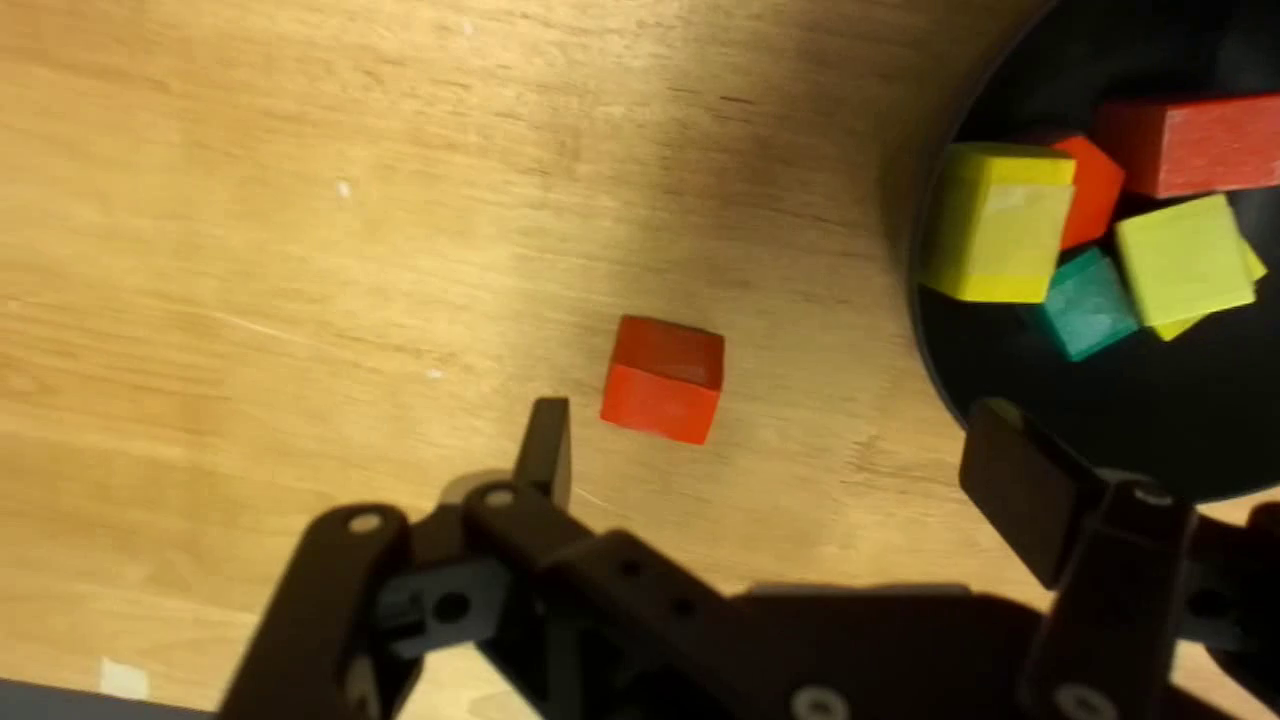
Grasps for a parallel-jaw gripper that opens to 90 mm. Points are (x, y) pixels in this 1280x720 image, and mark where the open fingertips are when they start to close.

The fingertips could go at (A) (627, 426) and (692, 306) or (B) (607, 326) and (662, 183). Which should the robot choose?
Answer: A

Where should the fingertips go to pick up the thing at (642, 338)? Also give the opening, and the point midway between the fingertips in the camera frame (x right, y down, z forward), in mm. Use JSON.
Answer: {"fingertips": [[632, 433], [677, 296]], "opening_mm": 60, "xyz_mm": [4, 1, 283]}

